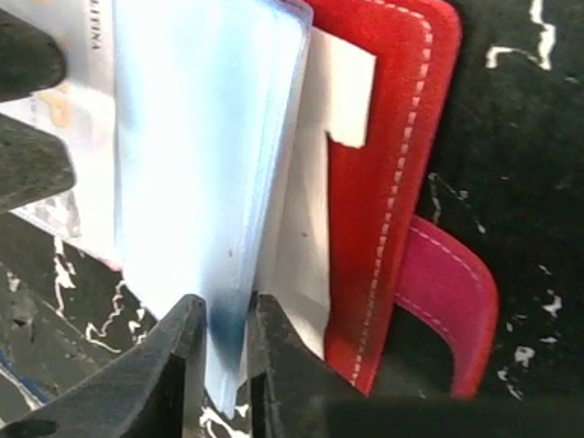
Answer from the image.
Operator: Say the depth of the pale blue sleeves at column 205, row 117. In cm, please. A rough figure will do. Answer in a sentence.
Robot: That's 14 cm.
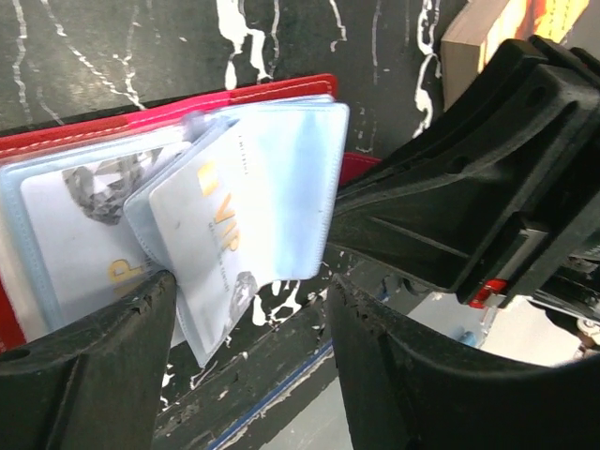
Operator: Say the depth of point column 112, row 220. In cm, please. A rough figure will do. Answer in a sentence.
Robot: That's 13 cm.
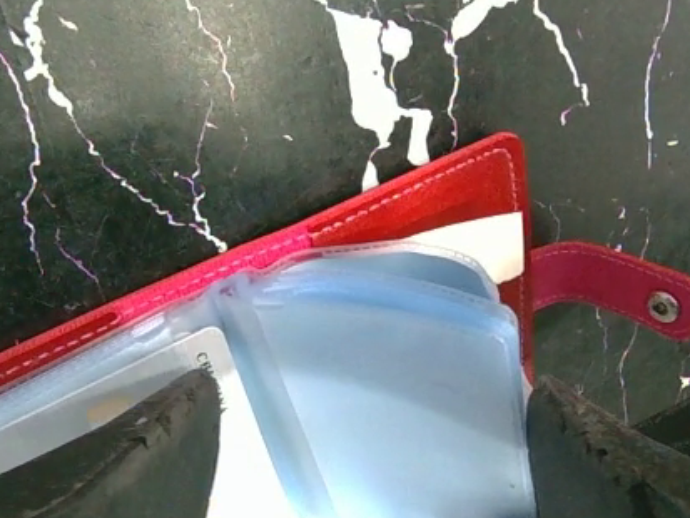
Operator: Say the depth of the sleeves at column 405, row 390. In cm, please. A rough figure will do. Answer in a sentence.
Robot: That's 15 cm.
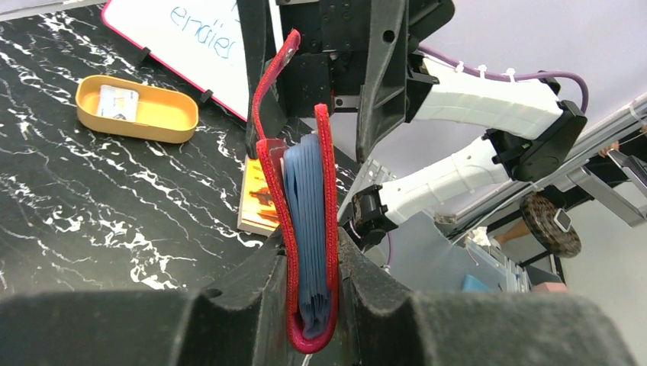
Operator: Say the depth of the orange tray at column 179, row 126. In cm, please. A rough figure will do. Answer in a sentence.
Robot: That's 63 cm.
